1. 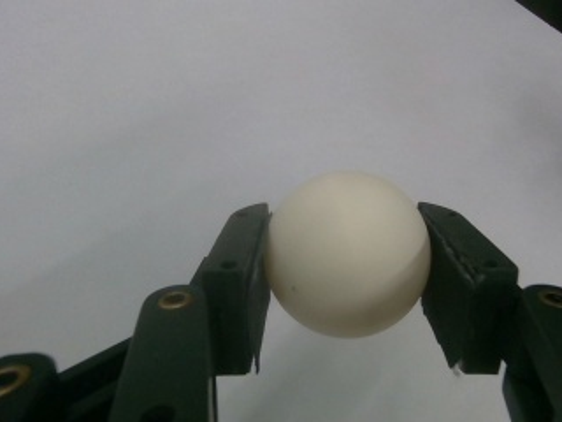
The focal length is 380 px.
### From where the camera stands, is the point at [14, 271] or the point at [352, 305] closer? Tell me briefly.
Closer: the point at [352, 305]

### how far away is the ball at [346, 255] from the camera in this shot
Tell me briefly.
Roughly 71 millimeters from the viewpoint.

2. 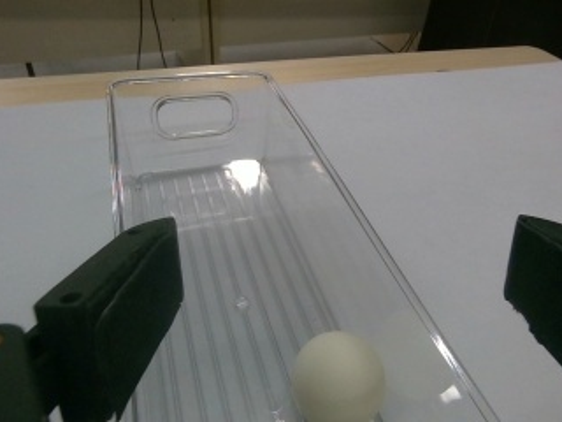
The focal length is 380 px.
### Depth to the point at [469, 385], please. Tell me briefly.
I'd estimate 116 millimeters.

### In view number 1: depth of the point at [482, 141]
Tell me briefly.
Looks like 274 millimeters.

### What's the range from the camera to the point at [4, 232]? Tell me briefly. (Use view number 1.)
The point at [4, 232] sits about 174 millimeters away.

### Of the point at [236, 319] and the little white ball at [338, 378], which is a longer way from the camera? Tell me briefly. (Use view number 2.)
The point at [236, 319] is more distant.

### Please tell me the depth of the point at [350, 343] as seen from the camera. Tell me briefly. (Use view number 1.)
That's 178 millimeters.

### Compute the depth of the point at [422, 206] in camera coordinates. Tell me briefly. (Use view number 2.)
It's 284 millimeters away.

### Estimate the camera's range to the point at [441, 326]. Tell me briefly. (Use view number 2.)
Its depth is about 214 millimeters.

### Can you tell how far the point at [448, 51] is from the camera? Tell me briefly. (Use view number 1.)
I'd say 326 millimeters.

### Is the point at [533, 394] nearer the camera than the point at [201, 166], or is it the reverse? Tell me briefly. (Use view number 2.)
The point at [533, 394] is in front.

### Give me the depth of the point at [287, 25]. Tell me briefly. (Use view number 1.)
Estimated at 295 millimeters.

